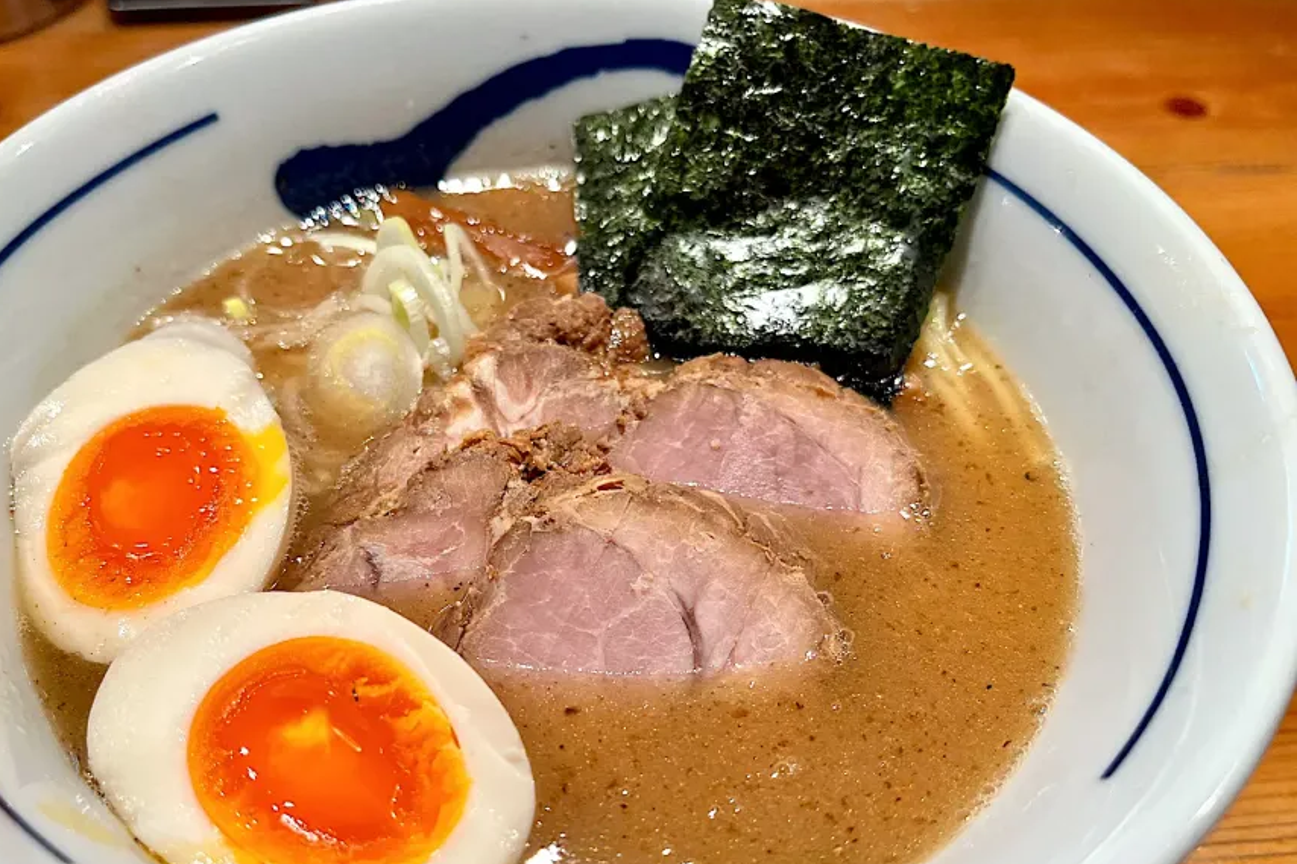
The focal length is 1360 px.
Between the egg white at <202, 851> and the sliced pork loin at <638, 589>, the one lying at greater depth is the sliced pork loin.
